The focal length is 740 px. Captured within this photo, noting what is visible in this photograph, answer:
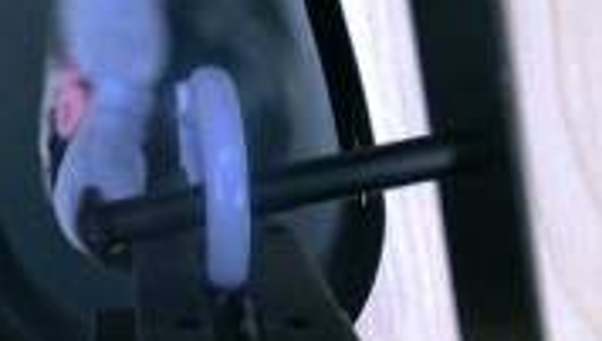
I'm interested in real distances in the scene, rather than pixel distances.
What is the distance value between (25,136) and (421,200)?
0.478 ft

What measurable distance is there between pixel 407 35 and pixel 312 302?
193 millimetres

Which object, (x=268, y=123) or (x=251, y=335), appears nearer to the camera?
(x=251, y=335)

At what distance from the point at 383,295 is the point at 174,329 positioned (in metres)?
0.22

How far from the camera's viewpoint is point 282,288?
90mm

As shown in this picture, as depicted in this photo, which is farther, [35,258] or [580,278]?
[580,278]

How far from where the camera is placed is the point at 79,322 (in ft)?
0.89

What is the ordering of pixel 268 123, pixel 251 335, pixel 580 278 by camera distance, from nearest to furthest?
pixel 251 335 < pixel 268 123 < pixel 580 278

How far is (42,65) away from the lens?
0.25 meters

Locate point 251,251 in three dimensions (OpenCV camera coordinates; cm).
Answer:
(-0.7, 1.1, 10.0)

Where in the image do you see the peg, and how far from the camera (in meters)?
[346,177], 0.096 meters

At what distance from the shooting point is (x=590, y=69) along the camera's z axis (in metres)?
0.28

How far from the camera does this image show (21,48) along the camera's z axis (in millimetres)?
246

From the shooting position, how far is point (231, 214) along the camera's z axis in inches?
3.64

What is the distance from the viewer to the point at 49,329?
26.9cm

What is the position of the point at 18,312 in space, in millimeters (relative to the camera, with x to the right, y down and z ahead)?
(-108, 54, 266)

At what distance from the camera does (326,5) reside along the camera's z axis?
0.832 feet

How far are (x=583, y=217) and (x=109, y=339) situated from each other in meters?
0.24
